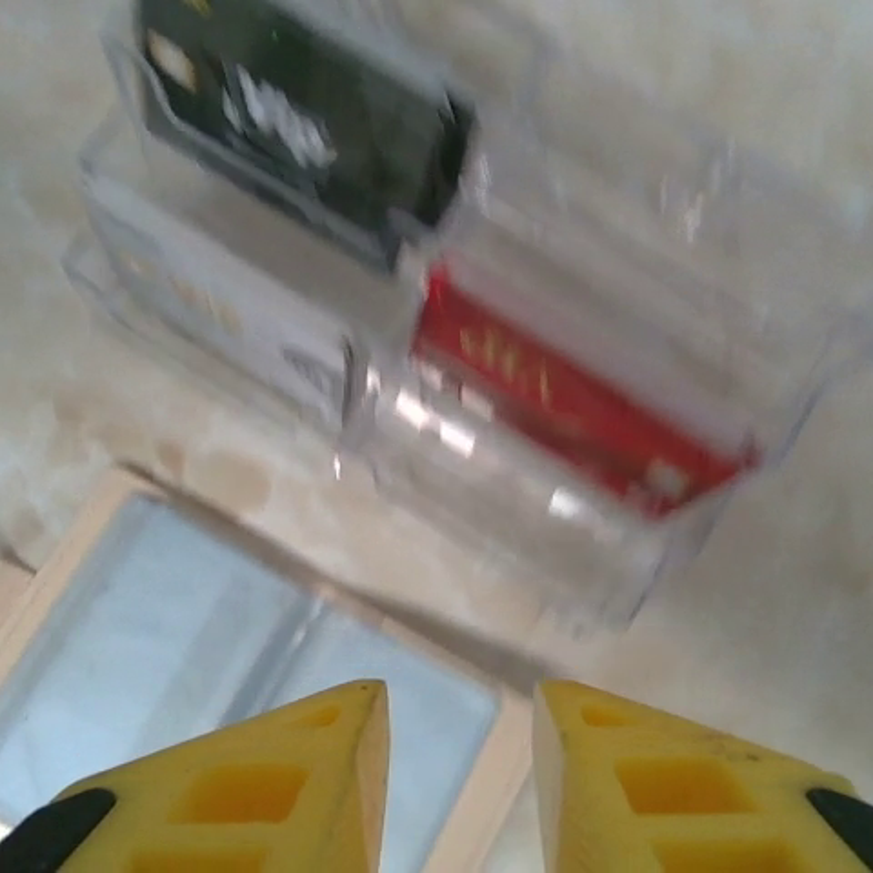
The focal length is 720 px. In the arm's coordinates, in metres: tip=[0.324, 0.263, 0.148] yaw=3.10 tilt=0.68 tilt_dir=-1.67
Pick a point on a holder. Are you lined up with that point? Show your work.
Holder: at (784, 291)
Where the gripper would land if lowered vertically: (436, 655)
Gap right in the image ≈ 0.127 m
Gap up in the image ≈ 0.127 m
Image right, in the arm's axes = (cos(yaw), sin(yaw)) = (cos(3.10), sin(3.10)) = (-0.999, 0.042)
Image up, in the arm's axes = (-sin(yaw), cos(yaw)) = (-0.042, -0.999)
Move = gap right × image right + gap up × image up = 0.127 × (-0.999, 0.042) + 0.127 × (-0.042, -0.999) = (-0.132, -0.122) m
Target = tip + move = (0.324, 0.263) + (-0.132, -0.122) = (0.192, 0.141) m
Length of the move = √((-0.132)² + (-0.122)²) = 0.180 m
Lined up (within 0.02 m)? 0.180 ≥ 0.02, so no
